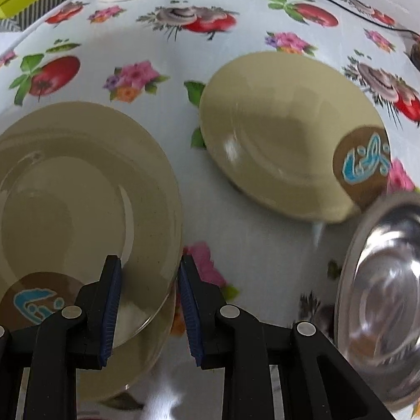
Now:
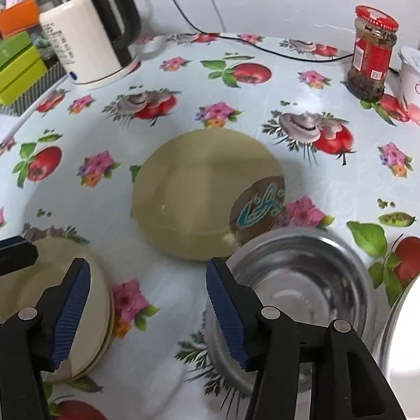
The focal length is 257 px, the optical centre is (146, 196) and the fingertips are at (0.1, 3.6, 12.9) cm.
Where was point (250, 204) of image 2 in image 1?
[353, 154]
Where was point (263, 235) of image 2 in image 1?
[382, 198]
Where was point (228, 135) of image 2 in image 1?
[318, 66]
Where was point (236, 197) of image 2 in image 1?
[337, 142]
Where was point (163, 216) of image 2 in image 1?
[248, 152]
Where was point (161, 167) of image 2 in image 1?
[240, 87]
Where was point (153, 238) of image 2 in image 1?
[236, 179]
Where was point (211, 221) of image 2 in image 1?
[310, 168]
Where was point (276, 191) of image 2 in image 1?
[380, 144]
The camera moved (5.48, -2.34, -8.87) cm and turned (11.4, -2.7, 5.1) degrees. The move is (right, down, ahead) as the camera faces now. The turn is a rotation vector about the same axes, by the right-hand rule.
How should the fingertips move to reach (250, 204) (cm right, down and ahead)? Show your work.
Match in image 1: (353, 154)
Lens distortion: too large to triangulate
Depth by eye ≈ 21.9 cm
Right of the camera ≈ 9.4 cm
Down from the camera ≈ 0.7 cm
Offset = (right, down, depth) − fingertips = (9.4, 0.7, 21.9) − (0.1, 3.6, 12.9) = (9.3, -2.9, 9.0) cm
Would the fingertips close on that exact spot? no
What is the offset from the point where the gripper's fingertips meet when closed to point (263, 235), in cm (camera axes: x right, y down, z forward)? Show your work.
Match in image 1: (382, 198)
Lens distortion: too large to triangulate
Depth by eye ≈ 17.5 cm
Right of the camera ≈ 8.7 cm
Down from the camera ≈ 2.9 cm
Offset = (right, down, depth) − fingertips = (8.7, 2.9, 17.5) − (0.1, 3.6, 12.9) = (8.6, -0.7, 4.6) cm
Would the fingertips close on that exact spot? no
